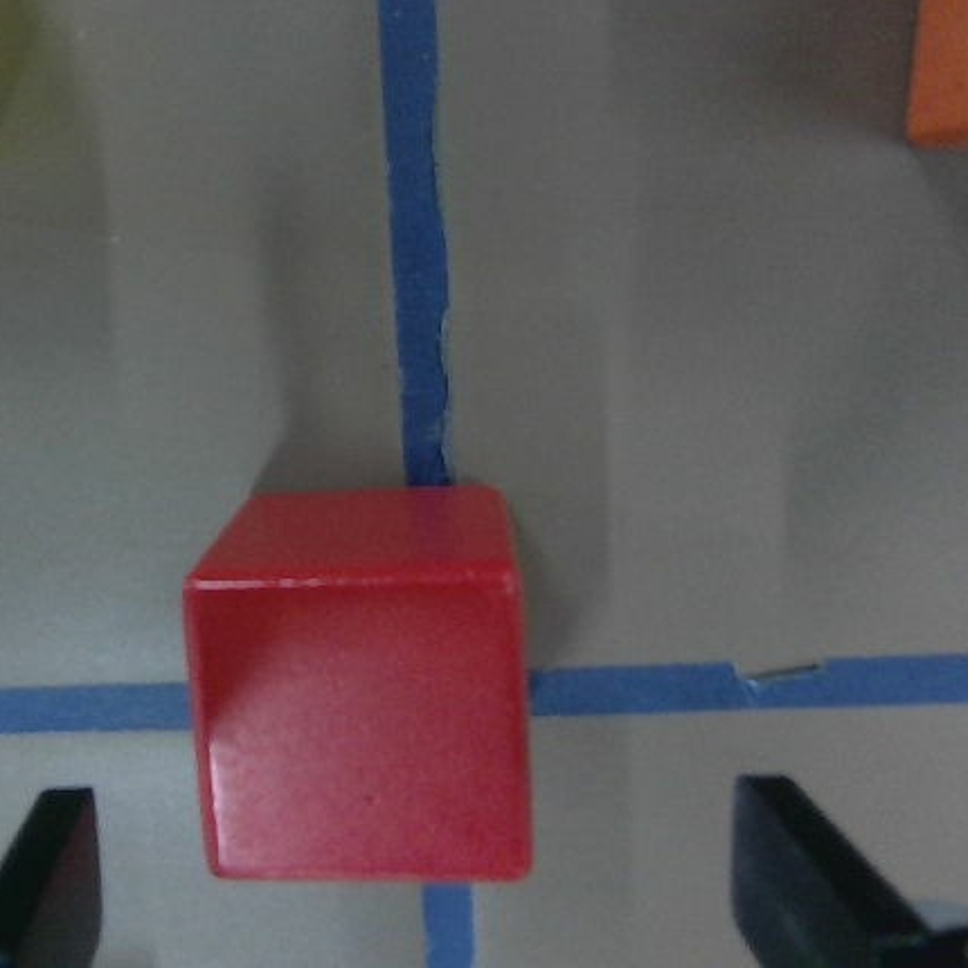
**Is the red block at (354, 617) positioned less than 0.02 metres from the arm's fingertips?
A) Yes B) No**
B)

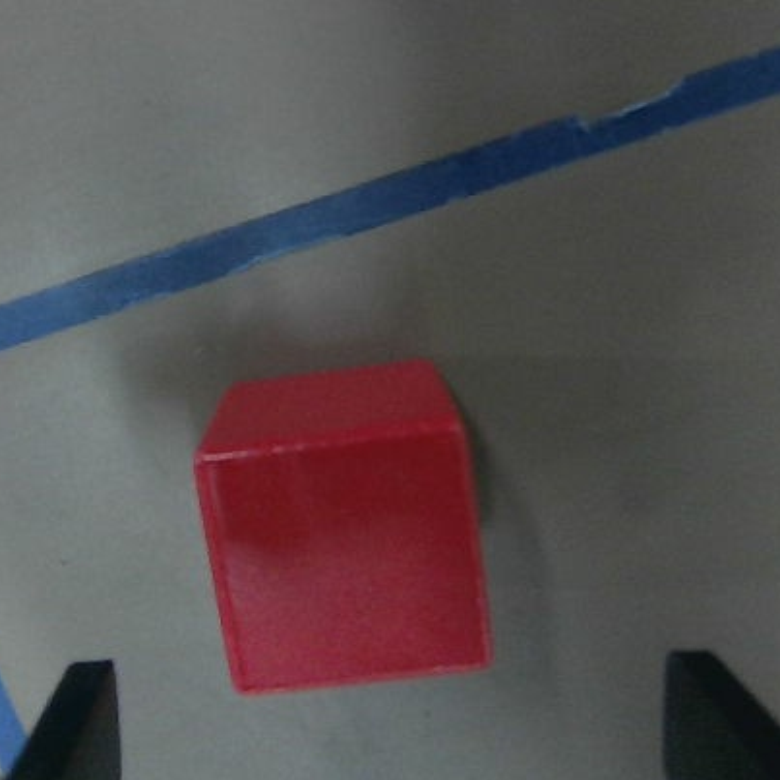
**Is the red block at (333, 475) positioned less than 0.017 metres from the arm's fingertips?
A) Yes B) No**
B)

